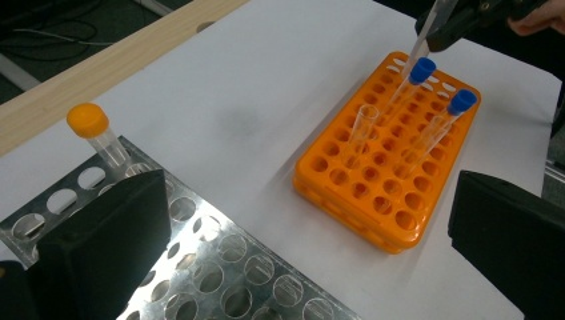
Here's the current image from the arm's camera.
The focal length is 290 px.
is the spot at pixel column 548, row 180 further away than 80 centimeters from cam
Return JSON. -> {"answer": true}
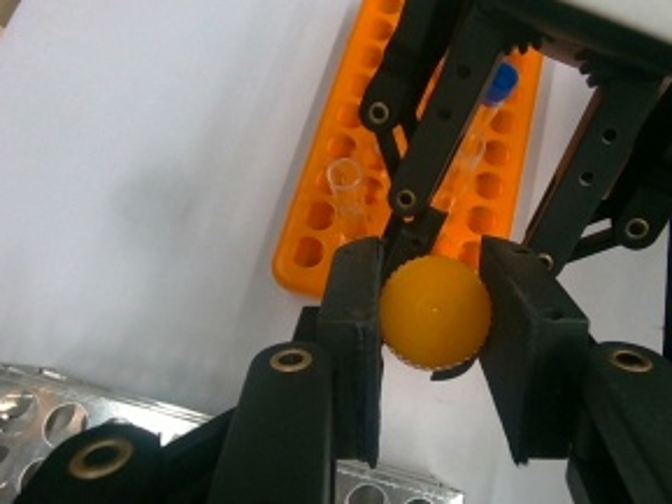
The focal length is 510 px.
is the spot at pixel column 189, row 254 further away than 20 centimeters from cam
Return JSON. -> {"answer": true}
